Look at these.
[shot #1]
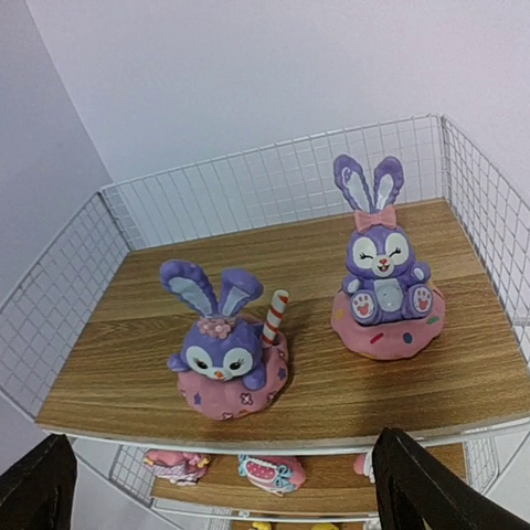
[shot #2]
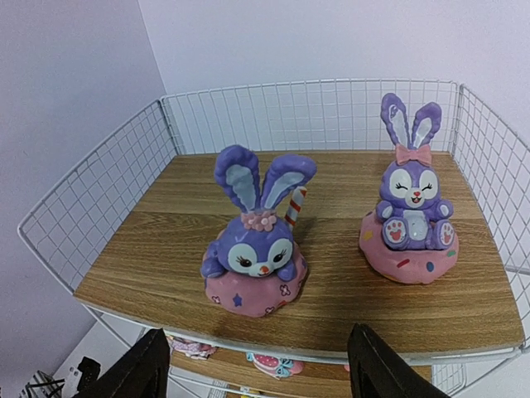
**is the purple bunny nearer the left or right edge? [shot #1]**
right

